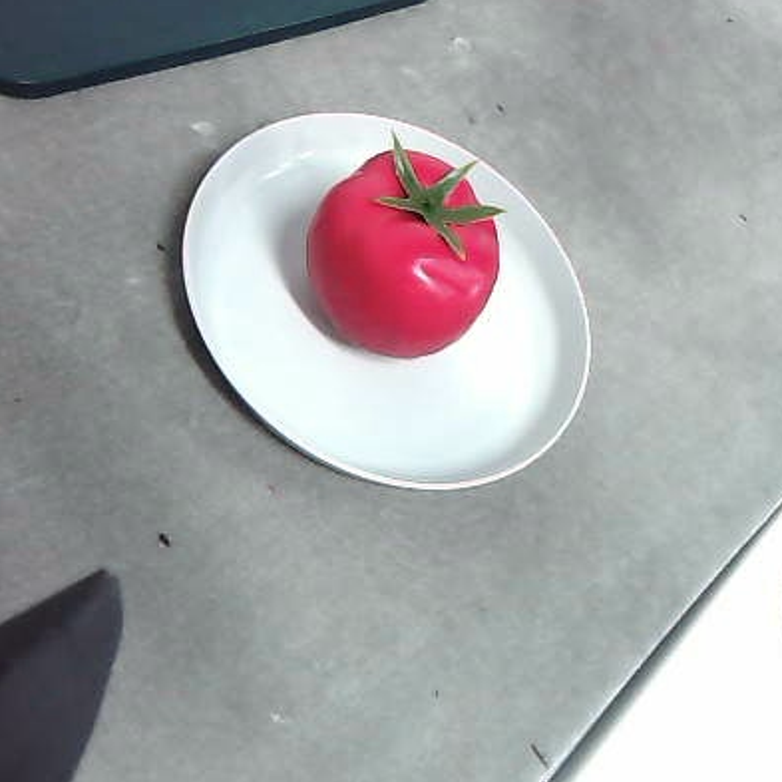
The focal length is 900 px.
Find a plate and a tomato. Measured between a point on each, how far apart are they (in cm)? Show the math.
Plate: pixel (458, 416), depth: about 39.2 cm
Tomato: pixel (400, 237), depth: about 34.5 cm
Difference in the image plane: about 7.4 cm
Depth difference = 39.2 - 34.5 = 4.7 cm
Total distance = sqrt(difference in the image plane^2 + depth difference^2) = sqrt(7.4^2 + 4.7^2) = 8.8 cm
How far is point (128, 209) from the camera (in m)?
0.373
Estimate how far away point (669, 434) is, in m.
0.447
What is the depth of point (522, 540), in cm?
38.3
